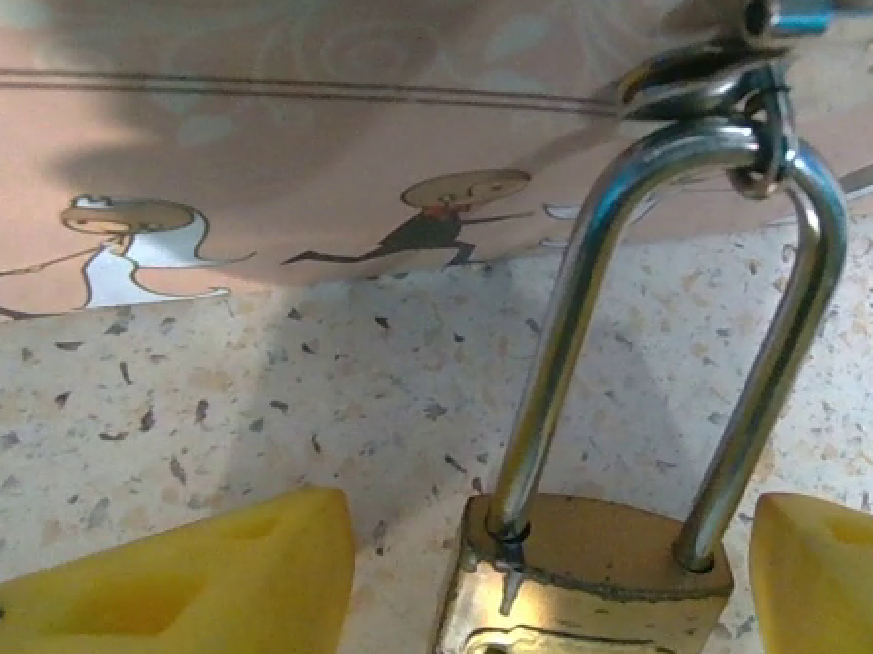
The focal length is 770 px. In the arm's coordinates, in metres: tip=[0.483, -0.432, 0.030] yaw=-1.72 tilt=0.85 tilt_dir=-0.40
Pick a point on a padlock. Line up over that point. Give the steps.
Padlock: pixel (579, 625)
Going straight down, the gripper lands at: (549, 533)
Error right in the image ≈ 0.000 m
Error up in the image ≈ -0.009 m
Image right, in the arm's axes = (cos(yaw), sin(yaw)) = (cos(-1.72), sin(-1.72)) = (-0.149, -0.989)
Image up, in the arm's axes = (-sin(yaw), cos(yaw)) = (0.989, -0.149)
Move = error right · image right + error up · image up = 0.000 · (-0.149, -0.989) + (-0.009) · (0.989, -0.149) = (-0.009, 0.001) m
Goal = tip + move = (0.483, -0.432) + (-0.009, 0.001) = (0.474, -0.431) m
Distance to move = √((-0.009)² + 0.001²) = 0.009 m
Lined up before moving (within 0.02 m)? 0.009 < 0.02, so yes
